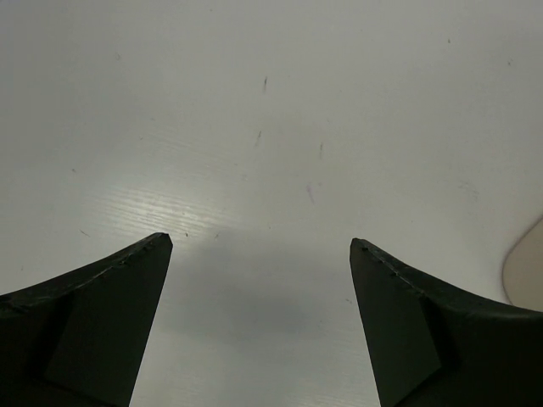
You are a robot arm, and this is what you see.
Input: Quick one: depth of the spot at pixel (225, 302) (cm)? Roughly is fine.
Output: 30 centimeters
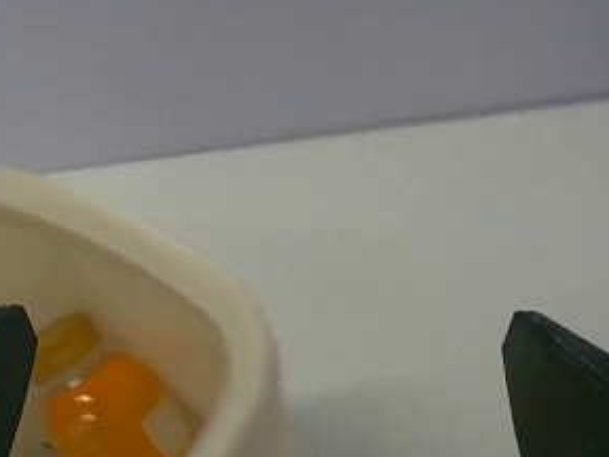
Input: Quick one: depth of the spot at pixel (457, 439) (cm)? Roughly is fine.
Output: 54 centimeters
